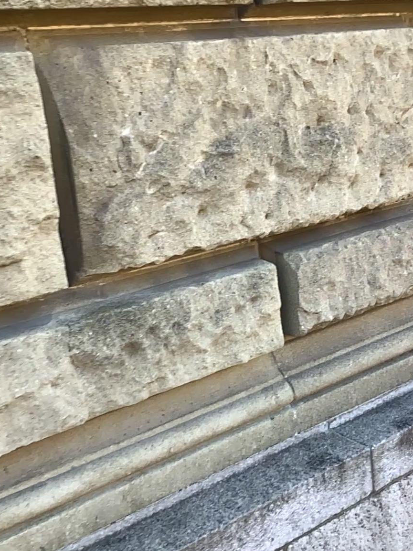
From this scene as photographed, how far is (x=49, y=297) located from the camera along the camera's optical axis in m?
1.52

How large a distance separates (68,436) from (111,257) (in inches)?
15.2

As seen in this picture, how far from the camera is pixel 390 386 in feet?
7.02

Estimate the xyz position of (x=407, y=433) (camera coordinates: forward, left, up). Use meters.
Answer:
(2.00, -0.53, -0.42)

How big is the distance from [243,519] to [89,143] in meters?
0.87

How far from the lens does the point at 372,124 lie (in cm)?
194

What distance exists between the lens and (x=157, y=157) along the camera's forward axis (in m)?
1.55

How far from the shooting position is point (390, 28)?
2006 mm

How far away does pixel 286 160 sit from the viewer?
5.77 feet

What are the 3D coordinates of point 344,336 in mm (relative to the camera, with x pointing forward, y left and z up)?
(2041, -370, -164)

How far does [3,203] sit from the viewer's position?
1.35 metres

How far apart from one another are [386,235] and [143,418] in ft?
2.72

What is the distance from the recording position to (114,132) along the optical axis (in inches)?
59.3

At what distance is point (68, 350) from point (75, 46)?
1.92ft

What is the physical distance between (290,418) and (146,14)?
102 cm

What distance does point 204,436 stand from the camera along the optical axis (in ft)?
5.75

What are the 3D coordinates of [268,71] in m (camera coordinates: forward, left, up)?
(1.72, -0.14, 0.46)
